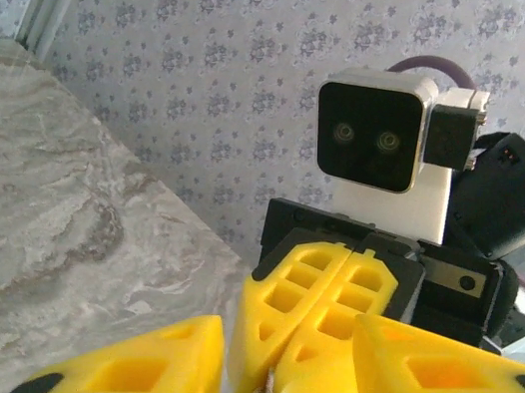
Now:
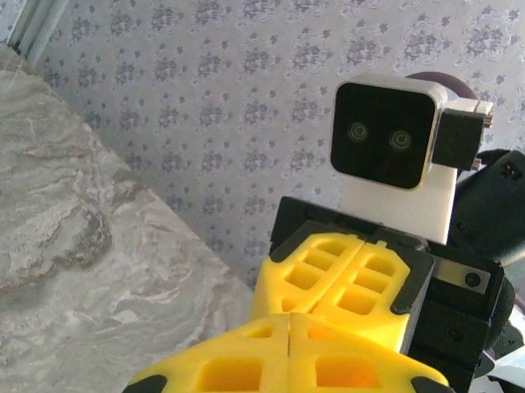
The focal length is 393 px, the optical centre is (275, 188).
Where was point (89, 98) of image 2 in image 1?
[97, 91]
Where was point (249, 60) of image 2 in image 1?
[255, 48]
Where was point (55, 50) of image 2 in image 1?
[62, 44]
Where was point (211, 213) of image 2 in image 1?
[221, 204]
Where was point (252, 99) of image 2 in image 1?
[259, 88]
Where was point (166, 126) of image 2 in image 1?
[174, 117]
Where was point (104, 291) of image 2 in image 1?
[117, 283]
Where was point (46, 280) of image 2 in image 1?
[61, 273]
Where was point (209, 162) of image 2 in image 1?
[218, 152]
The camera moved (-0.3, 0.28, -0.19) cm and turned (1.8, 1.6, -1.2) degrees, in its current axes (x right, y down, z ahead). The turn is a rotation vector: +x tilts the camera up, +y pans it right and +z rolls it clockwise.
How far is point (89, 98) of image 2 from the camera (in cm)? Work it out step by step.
Match in image 1: (97, 91)
Lens distortion: small
Corrected for the turn = (97, 91) rotated by (-1.8, -1.6, 1.2) degrees = (87, 99)
Shift in x = 87 - 89 = -2 px, too small to triangulate
Depth ≈ 75.8 cm
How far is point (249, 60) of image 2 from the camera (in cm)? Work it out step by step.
Match in image 1: (255, 48)
Lens distortion: small
Corrected for the turn = (255, 48) rotated by (-1.8, -1.6, 1.2) degrees = (247, 61)
Shift in x = 247 - 249 = -2 px, too small to triangulate
Depth ≈ 64.6 cm
